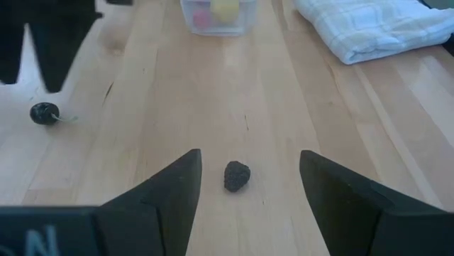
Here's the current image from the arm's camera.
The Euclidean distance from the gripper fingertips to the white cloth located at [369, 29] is 12.1 inches.
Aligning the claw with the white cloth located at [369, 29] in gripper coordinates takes 7.1 inches to the right and 2.8 inches up.
